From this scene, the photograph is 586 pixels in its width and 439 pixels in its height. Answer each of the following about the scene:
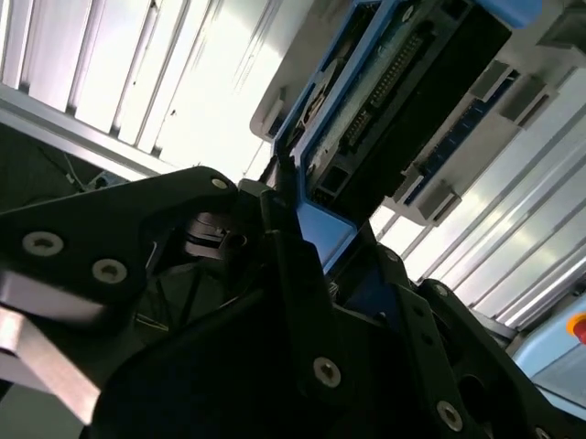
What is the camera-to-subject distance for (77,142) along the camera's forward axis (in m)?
0.338

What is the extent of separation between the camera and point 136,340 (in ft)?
0.217

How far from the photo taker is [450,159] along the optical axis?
1.106 ft

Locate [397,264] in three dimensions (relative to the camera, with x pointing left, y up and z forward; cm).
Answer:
(-3.5, -1.6, 12.0)

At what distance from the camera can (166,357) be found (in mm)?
61

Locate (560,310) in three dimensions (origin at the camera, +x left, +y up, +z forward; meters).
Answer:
(-0.310, -0.107, 0.413)

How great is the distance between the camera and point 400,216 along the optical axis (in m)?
0.379

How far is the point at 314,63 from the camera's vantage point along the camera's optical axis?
29.8 cm

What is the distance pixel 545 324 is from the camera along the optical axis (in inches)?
16.54

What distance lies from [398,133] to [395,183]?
0.015m

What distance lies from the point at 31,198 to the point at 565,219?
153.0 cm

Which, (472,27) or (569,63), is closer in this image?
(472,27)

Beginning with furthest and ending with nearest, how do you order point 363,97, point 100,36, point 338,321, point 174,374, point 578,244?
1. point 578,244
2. point 100,36
3. point 363,97
4. point 338,321
5. point 174,374

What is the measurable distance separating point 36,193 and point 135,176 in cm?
120.0

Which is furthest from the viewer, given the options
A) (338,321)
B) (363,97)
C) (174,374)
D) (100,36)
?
(100,36)

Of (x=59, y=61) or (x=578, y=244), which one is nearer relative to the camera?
(x=59, y=61)

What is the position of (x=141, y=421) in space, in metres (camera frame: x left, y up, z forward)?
(0.022, -0.029, 0.052)

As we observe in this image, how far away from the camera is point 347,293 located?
0.420 feet

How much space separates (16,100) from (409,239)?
39.9 cm

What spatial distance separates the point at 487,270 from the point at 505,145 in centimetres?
15.0

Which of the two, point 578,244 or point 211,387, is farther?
point 578,244

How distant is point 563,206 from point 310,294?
0.403 metres

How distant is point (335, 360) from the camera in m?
0.066
